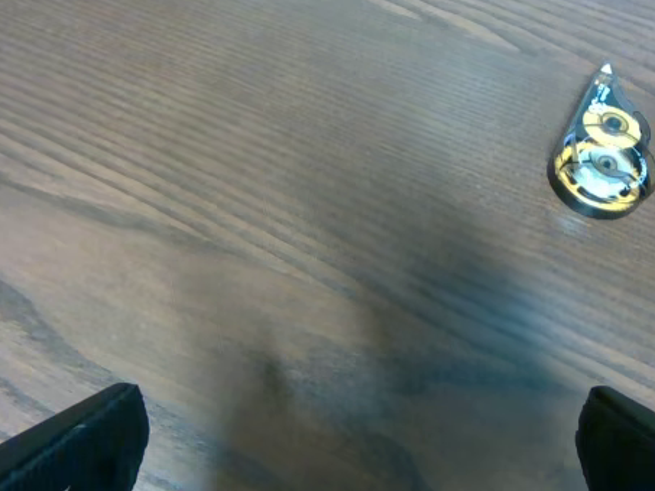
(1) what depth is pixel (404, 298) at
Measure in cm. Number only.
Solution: 19.3
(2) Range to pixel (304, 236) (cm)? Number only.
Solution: 20.6
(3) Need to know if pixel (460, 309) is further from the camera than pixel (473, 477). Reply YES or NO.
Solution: YES
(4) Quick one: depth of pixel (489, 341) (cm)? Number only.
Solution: 18.4
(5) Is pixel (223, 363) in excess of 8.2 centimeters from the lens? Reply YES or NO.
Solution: YES
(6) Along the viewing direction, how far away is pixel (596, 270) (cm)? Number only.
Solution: 19.9
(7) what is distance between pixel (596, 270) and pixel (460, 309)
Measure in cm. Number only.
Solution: 6.6
